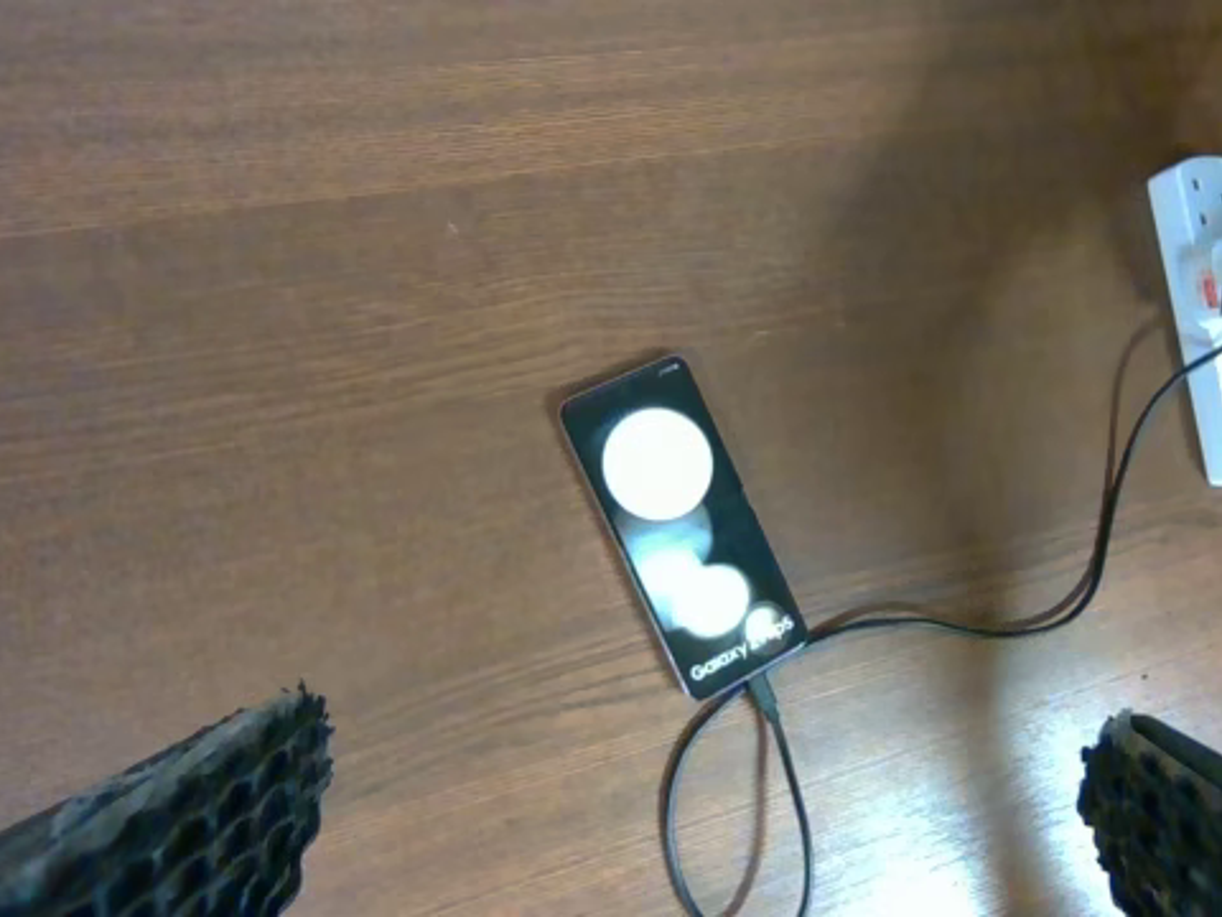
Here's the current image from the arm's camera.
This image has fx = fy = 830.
> Tell me how long the black phone is, end to end. Round it.
Around 17 centimeters
> The black phone less wide than 20 centimeters? Yes or no?
Yes
